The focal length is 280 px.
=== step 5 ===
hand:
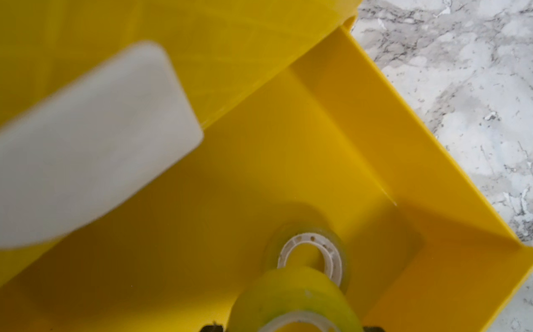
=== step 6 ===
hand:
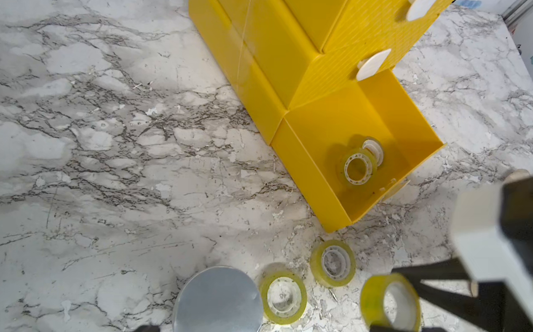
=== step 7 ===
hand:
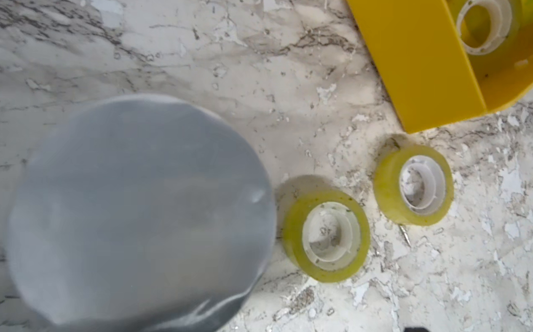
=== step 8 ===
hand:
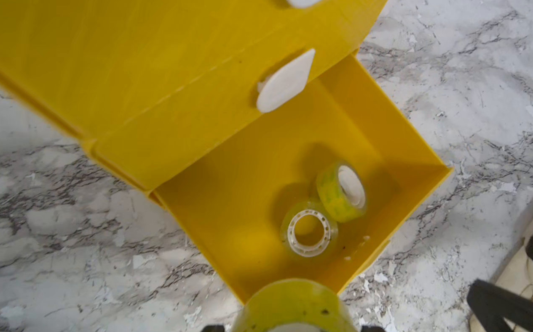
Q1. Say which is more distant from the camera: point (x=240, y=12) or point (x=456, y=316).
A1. Point (x=456, y=316).

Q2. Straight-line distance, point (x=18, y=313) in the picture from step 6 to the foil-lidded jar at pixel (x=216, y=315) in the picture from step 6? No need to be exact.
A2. 170 millimetres.

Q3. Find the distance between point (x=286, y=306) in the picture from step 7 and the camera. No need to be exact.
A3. 162 millimetres.

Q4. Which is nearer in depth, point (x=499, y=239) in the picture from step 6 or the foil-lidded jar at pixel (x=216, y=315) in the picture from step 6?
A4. Point (x=499, y=239) in the picture from step 6.

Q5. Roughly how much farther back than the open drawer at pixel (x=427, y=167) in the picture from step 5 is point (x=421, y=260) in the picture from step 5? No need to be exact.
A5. 32 millimetres.

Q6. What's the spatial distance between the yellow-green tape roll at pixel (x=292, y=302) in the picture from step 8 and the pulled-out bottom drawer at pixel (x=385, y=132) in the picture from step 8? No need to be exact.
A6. 214 millimetres.

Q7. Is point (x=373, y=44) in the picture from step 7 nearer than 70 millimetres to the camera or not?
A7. No.

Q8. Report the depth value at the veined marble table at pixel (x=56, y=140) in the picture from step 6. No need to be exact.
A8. 297 millimetres.

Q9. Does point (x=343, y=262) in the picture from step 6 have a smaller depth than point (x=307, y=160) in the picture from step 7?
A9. No.

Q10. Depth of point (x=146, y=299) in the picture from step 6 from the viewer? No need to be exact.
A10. 263 millimetres.

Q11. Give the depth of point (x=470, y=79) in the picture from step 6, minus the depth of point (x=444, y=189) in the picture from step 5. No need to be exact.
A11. 399 millimetres.

